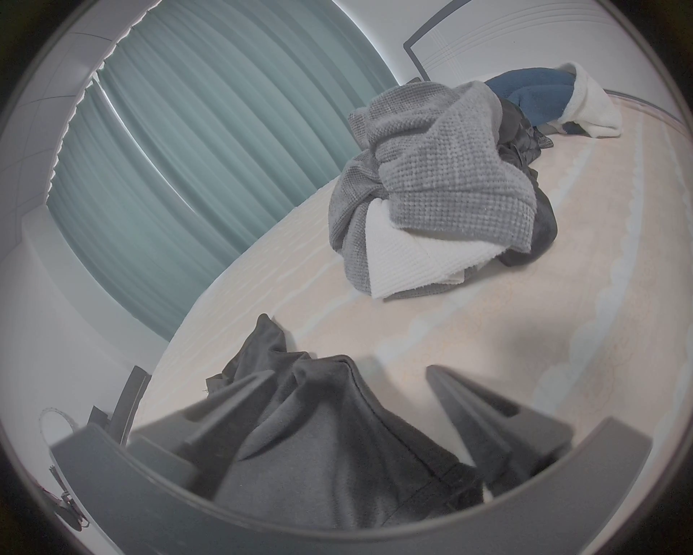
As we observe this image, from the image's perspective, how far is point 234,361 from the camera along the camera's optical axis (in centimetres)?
19.7

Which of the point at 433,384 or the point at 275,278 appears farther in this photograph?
the point at 275,278

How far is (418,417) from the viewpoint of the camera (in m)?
0.077

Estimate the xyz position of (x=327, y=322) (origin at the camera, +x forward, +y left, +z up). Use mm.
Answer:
(168, 17, -41)

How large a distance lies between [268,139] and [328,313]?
1.301 meters

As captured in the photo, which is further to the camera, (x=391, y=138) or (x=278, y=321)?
(x=278, y=321)

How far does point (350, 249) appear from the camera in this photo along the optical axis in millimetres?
175

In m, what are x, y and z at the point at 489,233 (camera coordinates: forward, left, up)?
(0.072, -0.066, 0.020)

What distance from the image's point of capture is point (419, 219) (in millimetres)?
93

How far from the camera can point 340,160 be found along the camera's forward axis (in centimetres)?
114.3

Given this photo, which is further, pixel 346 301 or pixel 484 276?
pixel 346 301

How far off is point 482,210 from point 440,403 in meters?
0.095

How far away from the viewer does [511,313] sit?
8.2 centimetres

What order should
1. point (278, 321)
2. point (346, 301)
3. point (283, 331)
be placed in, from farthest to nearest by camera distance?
point (278, 321), point (283, 331), point (346, 301)

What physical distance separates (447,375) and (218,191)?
1.497m

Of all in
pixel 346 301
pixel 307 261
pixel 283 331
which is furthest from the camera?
pixel 307 261

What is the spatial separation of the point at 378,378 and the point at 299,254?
11.09 inches

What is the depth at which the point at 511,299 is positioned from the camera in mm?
87

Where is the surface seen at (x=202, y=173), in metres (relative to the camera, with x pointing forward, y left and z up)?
(0.967, 0.973, 0.705)

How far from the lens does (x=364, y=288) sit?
0.506 ft

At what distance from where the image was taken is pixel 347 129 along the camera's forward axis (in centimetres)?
104.5

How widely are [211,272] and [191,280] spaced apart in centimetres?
23.7

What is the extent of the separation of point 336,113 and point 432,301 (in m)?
1.376
